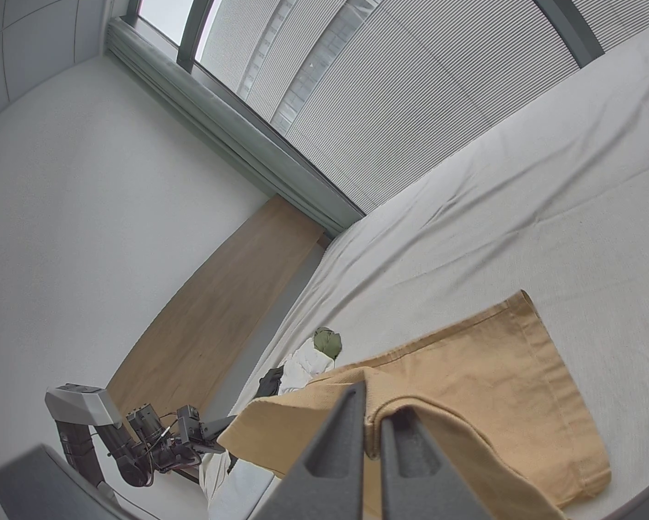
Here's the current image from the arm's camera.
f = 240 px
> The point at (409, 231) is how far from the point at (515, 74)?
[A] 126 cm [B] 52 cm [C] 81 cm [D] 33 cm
[C]
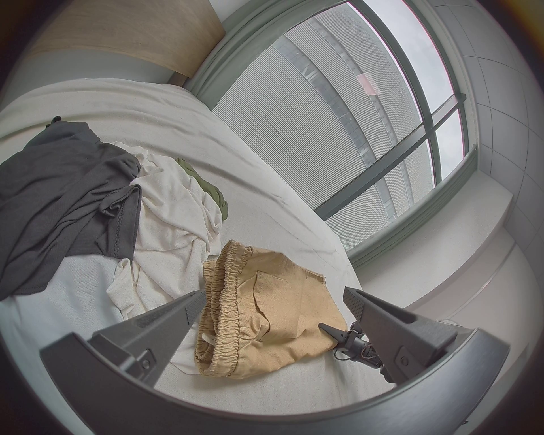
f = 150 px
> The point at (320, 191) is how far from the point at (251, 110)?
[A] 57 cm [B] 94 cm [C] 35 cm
[B]
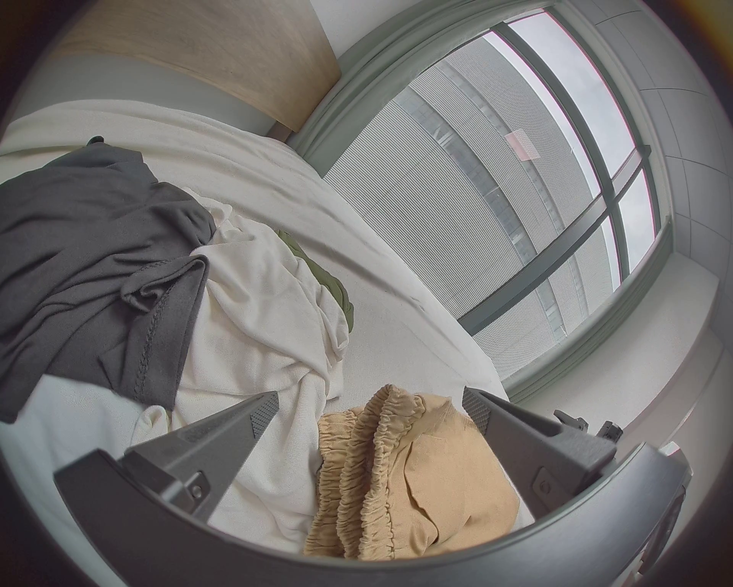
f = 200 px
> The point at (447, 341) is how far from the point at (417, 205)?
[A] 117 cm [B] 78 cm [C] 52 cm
[B]
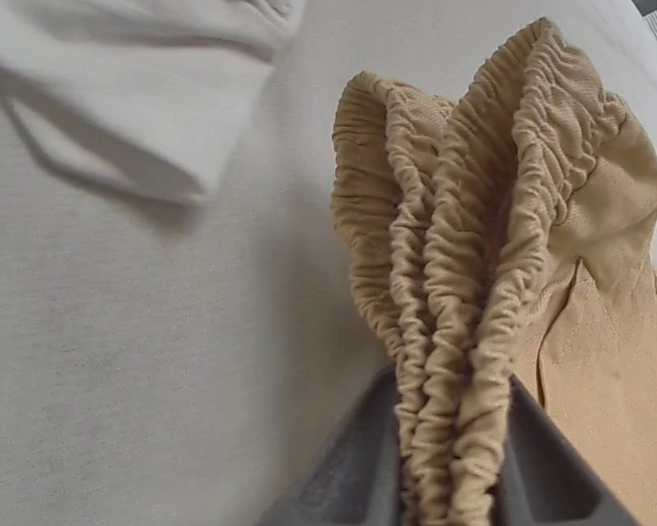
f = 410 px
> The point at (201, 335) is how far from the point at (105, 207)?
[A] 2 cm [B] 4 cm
[B]
